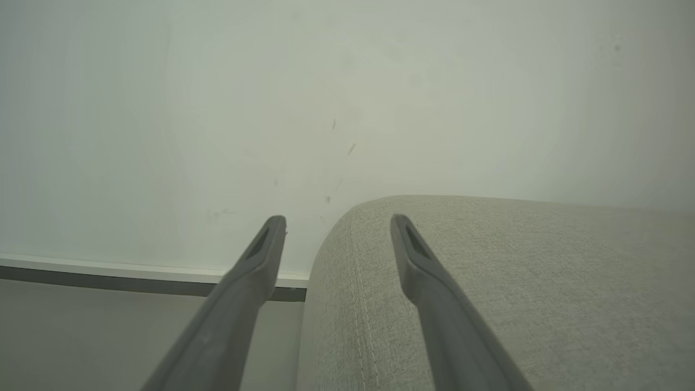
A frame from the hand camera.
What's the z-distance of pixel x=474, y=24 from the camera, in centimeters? The depth is 33.7 centimeters.
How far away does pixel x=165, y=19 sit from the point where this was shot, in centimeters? Close to 32.8 centimeters.
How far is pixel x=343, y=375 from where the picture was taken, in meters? 0.145 meters, roughly.
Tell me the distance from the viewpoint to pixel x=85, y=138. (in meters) The camera is 0.399 meters from pixel x=85, y=138.
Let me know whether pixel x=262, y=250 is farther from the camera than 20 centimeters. No.
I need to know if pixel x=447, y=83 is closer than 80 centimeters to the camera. Yes.
